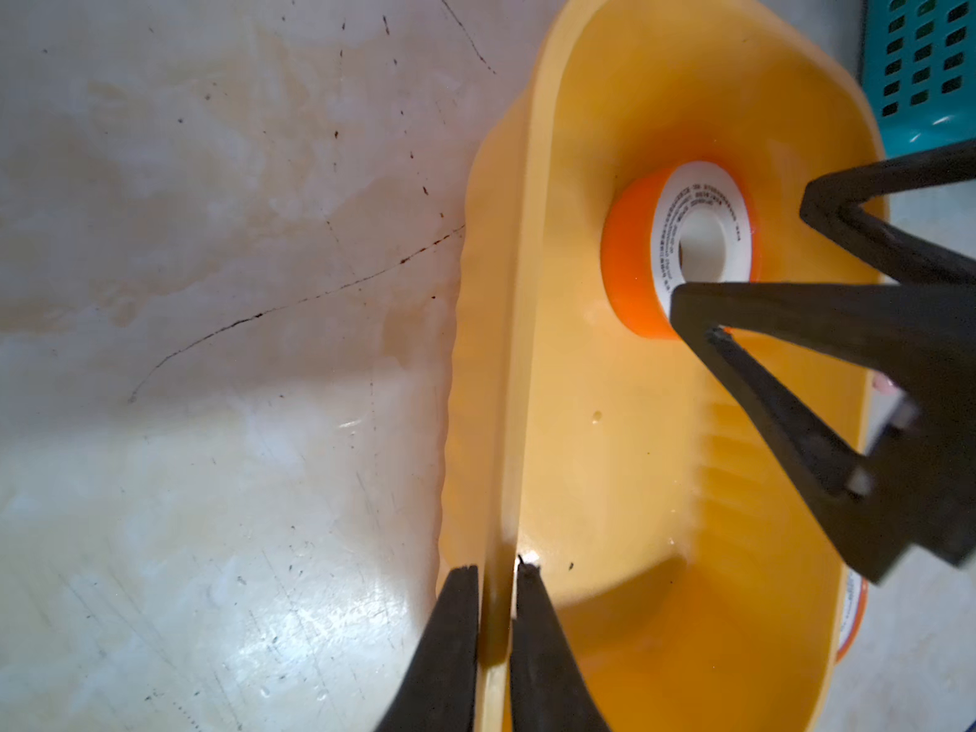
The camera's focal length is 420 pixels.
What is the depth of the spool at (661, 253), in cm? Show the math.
Physical size ≈ 6.9 cm
Endpoints: (607, 295), (742, 194)
Size in pixels = sqrt((742 - 607)^2 + (295 - 194)^2) = 169 px
Depth = focal length * physical size / size in pixels = 420 * 6.9 / 169 = 17.1 cm
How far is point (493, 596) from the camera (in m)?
0.08
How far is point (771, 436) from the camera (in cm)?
12.1
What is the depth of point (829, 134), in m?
0.15
